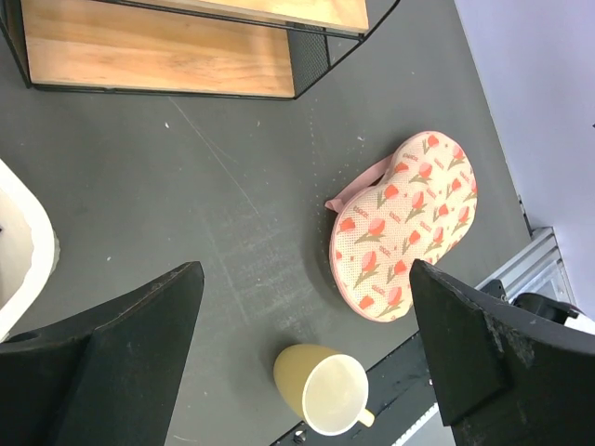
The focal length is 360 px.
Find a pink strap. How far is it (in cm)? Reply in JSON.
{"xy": [376, 171], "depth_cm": 54.6}
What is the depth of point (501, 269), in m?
0.68
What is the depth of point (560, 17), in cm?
59.9
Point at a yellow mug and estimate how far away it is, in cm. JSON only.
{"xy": [321, 381], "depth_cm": 43.8}
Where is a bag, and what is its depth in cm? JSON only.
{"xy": [395, 222], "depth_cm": 49.6}
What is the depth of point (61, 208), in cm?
36.0
